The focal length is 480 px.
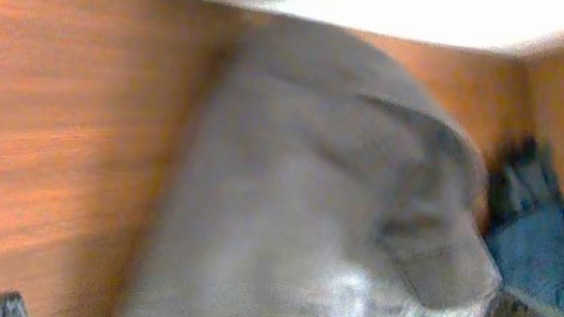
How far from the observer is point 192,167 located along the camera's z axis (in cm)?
29.1

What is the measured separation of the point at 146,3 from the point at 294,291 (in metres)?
0.21

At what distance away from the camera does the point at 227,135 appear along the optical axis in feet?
0.94

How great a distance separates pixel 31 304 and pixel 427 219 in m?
0.24

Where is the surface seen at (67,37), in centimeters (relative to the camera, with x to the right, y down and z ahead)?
(-12.3, -7.0, 26.6)

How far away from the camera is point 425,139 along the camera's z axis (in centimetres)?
30.3

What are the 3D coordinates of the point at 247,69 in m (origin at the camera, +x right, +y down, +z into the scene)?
(-0.023, -0.058, 0.308)

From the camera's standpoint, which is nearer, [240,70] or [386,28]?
[240,70]

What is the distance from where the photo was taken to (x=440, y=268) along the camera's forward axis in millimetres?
317

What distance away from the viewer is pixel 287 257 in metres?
0.28

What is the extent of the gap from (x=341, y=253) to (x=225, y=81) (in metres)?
0.14

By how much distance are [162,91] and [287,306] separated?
156 mm

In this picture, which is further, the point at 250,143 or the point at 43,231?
the point at 250,143

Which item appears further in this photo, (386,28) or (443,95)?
(443,95)

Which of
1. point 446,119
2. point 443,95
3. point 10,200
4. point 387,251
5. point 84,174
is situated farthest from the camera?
point 443,95

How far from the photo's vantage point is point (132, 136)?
28.7 centimetres

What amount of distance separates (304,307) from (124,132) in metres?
0.15

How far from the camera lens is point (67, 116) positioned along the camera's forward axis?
10.25 inches

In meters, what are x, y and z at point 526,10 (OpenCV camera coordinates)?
(0.273, -0.165, 0.534)

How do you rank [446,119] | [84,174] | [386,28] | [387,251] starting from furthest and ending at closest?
[386,28] > [387,251] > [446,119] > [84,174]

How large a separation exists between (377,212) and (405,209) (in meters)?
0.02

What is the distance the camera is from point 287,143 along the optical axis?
284 millimetres

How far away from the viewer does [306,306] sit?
294 mm
